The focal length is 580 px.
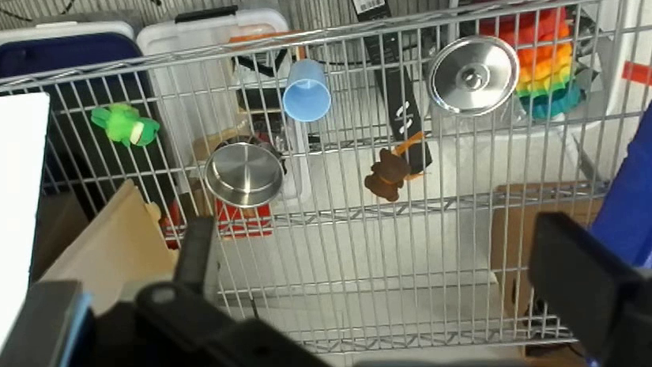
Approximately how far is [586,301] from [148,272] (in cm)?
71.4

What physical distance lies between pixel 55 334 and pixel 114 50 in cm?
106.6

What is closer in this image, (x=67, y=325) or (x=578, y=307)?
(x=67, y=325)

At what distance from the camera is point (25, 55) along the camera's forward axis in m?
1.086

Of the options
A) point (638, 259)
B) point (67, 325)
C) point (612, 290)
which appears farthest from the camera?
point (638, 259)

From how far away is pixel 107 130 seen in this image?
2.165 feet

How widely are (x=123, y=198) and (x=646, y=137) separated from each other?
0.612m

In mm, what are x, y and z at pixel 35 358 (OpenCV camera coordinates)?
(-48, 29, 93)

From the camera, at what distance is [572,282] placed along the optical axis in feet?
0.483

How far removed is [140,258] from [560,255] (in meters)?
0.690

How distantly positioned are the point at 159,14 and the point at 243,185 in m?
0.781

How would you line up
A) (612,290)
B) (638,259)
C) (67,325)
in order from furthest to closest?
(638,259), (612,290), (67,325)

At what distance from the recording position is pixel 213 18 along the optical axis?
3.514 ft

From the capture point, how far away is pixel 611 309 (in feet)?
0.436

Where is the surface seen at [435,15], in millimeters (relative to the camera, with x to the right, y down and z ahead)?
(120, -186, 654)

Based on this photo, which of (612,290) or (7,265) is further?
(7,265)

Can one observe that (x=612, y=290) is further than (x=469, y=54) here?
No

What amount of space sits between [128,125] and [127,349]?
1.944ft

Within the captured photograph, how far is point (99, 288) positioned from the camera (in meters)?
0.687

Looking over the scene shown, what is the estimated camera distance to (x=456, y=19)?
645 millimetres

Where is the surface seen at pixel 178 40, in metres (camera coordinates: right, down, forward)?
(-0.284, -0.274, 1.089)

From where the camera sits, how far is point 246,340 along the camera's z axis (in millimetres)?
95

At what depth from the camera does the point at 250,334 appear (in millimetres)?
97
